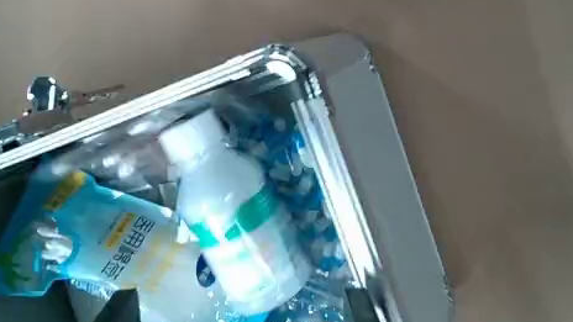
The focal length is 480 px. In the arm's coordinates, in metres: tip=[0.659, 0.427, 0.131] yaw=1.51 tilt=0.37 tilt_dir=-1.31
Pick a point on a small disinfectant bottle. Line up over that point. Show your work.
Small disinfectant bottle: pixel (232, 226)
Going straight down, the gripper lands at: (312, 210)
Offset right in the image ≈ -0.029 m
Offset up in the image ≈ 0.000 m
Image right, in the arm's axes = (cos(yaw), sin(yaw)) = (cos(1.51), sin(1.51)) = (0.061, 0.998)
Image up, in the arm's axes = (-sin(yaw), cos(yaw)) = (-0.998, 0.061)
Move = offset right × image right + offset up × image up = -0.029 × (0.061, 0.998) + 0.000 × (-0.998, 0.061) = (-0.002, -0.029) m
Target = tip + move = (0.659, 0.427) + (-0.002, -0.029) = (0.657, 0.398) m
Distance to move = √((-0.002)² + (-0.029)²) = 0.029 m
Lined up to begin with (within 0.02 m)? 0.029 ≥ 0.02, so no
